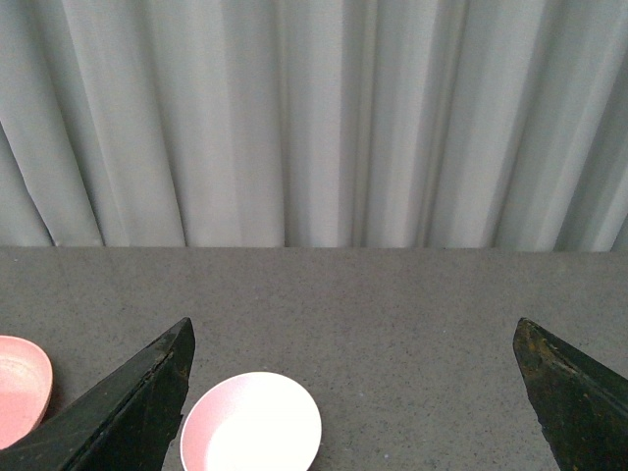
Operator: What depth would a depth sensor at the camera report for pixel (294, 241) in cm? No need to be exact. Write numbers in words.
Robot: seventy-four centimetres
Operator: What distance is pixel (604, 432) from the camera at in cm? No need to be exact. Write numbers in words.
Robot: seven centimetres
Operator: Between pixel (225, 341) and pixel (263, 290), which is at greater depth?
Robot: pixel (263, 290)
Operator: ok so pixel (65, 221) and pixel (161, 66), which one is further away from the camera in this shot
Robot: pixel (65, 221)
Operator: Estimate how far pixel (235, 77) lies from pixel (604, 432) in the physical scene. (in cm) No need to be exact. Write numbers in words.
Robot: fifty-seven centimetres
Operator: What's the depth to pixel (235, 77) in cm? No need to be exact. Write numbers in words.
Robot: fifty-five centimetres
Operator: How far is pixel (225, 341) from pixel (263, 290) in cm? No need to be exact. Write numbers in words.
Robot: eleven centimetres
